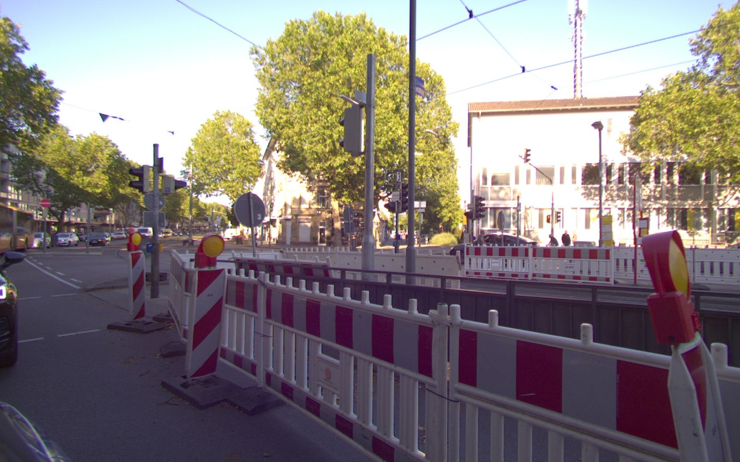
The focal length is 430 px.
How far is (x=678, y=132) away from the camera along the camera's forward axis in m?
25.4

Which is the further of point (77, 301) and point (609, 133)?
point (609, 133)

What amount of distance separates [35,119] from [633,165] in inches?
1963

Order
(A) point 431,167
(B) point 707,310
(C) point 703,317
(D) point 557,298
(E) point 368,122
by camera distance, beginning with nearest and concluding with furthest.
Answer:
(E) point 368,122 → (C) point 703,317 → (B) point 707,310 → (D) point 557,298 → (A) point 431,167

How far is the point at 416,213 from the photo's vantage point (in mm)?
4978

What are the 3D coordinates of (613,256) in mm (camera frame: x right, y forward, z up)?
(6179, 10764, -640)

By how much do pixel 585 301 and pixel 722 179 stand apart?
26757mm

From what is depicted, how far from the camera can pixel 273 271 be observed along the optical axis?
6.18 metres

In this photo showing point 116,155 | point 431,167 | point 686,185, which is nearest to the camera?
point 686,185

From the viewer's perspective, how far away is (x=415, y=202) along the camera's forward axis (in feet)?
16.2

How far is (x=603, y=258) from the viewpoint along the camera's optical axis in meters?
10.9

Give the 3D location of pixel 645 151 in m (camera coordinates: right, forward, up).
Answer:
(18.62, 28.54, 5.24)

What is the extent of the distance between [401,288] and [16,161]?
76070 millimetres

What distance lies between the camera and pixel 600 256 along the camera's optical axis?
432 inches

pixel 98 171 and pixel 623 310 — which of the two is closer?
pixel 623 310

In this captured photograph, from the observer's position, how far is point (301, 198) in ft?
178

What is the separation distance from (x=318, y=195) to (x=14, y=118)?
1156 inches

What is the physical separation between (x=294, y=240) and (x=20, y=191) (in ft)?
133

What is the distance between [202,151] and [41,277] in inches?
2054

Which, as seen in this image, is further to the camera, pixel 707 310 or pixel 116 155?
pixel 116 155

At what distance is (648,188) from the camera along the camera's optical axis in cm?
3525

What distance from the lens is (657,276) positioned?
1178cm

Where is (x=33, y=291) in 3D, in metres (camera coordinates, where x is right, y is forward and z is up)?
(-8.56, 11.24, -1.50)
